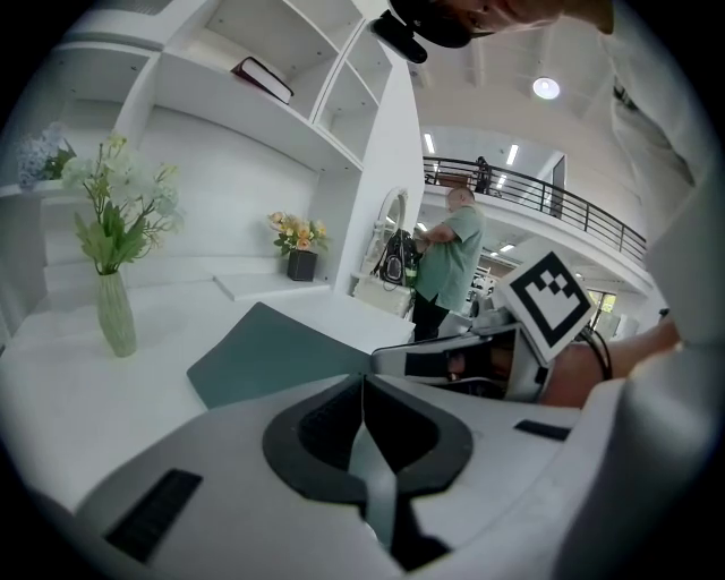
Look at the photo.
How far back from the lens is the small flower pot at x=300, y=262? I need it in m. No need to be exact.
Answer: 0.66 meters
